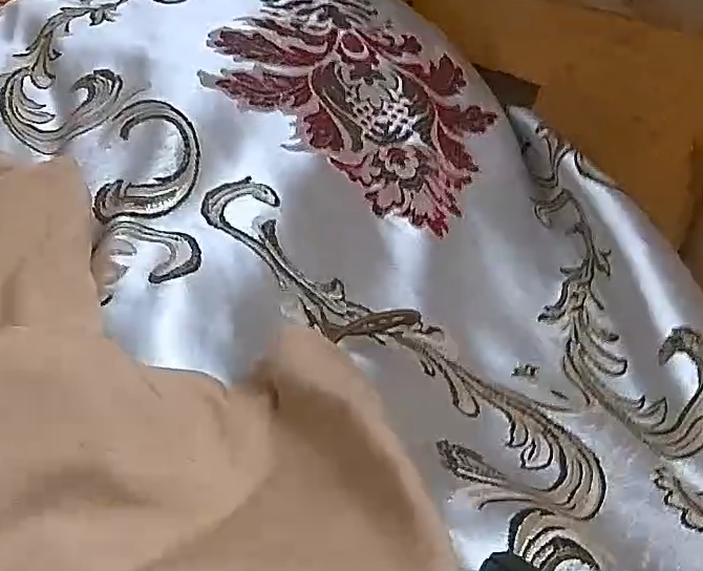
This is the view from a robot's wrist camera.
Prompt: How far into the scene is pixel [7, 203], counting from the camera?
Response: From where the picture was taken, pixel [7, 203] is about 24.5cm away.

Prompt: depth of pixel [368, 25]
Response: Pixel [368, 25] sits 41.5cm from the camera.

Prompt: Camera-to-pixel [650, 112] range?
Response: Along the camera's viewing axis, pixel [650, 112] is 37.2cm out.

